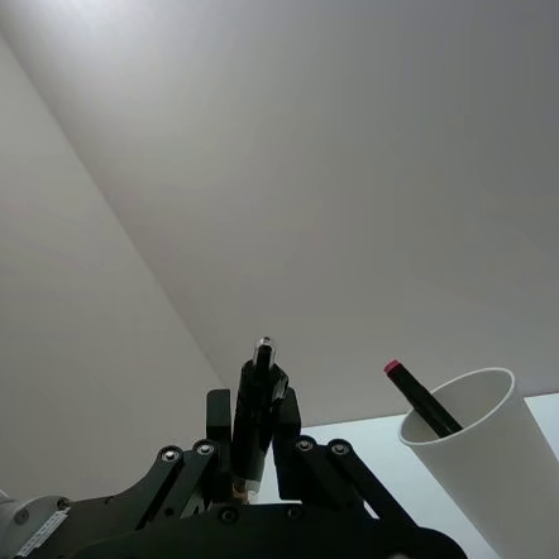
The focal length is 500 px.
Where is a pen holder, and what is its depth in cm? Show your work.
Location: (496, 467)
Opposite edges: (457, 502), (551, 451)
Size in pixels = sqrt((551 - 457)^2 + (502 - 451)^2) = 107 px
Real size: about 6.9 cm
Distance = focal length * real size / size in pixels = 500 * 6.9 / 107 = 32.2 cm
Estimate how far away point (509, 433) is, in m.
0.303
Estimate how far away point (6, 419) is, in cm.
82.2
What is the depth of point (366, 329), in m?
0.662
